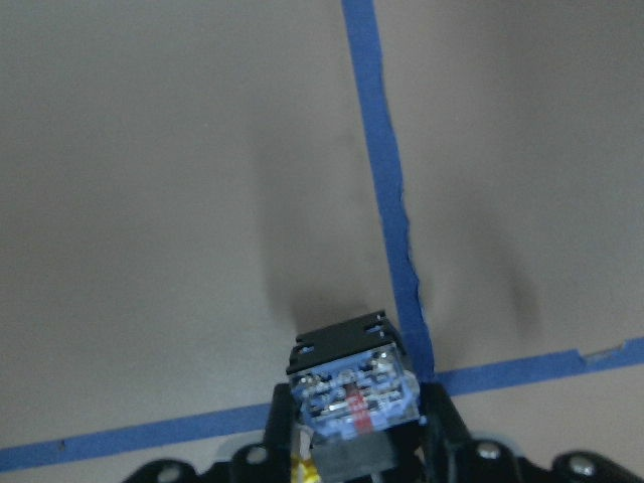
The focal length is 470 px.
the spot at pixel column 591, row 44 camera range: 0.143m
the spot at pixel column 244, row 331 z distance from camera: 0.163m
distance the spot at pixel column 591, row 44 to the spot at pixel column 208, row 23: 0.119m
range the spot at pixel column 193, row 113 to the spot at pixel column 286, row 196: 0.040m
